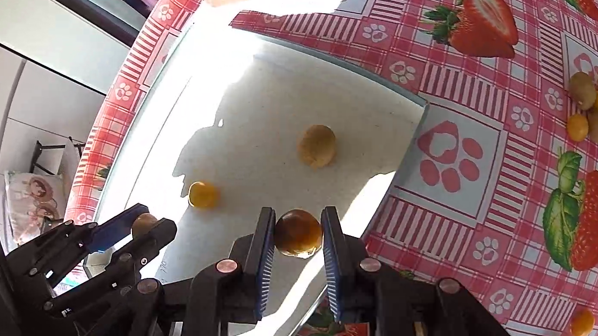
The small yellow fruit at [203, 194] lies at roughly 18.2 cm from the camera.
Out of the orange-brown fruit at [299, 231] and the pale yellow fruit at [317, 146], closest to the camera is the orange-brown fruit.
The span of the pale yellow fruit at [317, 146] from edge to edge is 2.4 cm.
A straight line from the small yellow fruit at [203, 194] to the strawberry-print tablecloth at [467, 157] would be 18.3 cm long.
